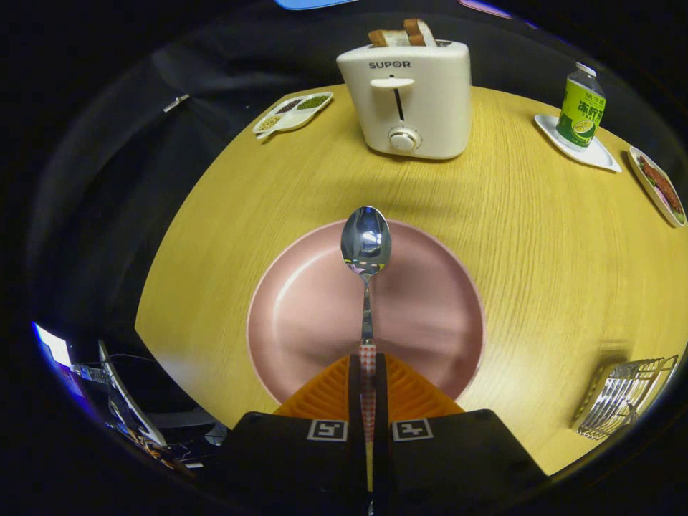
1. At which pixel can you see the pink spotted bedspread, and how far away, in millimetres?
no pink spotted bedspread in this image
2. how far away is the point at (320, 246) from the camera in this shot
[millimetres] No need to be exact.
roughly 219mm
3. What distance separates the point at (401, 403) from the camera? [millimetres] No need to be exact.
roughly 81mm
4. Do you have the spoon in sight?
yes
5. Locate the tabletop and estimate the distance from the camera (millimetres).
(537, 244), 168mm
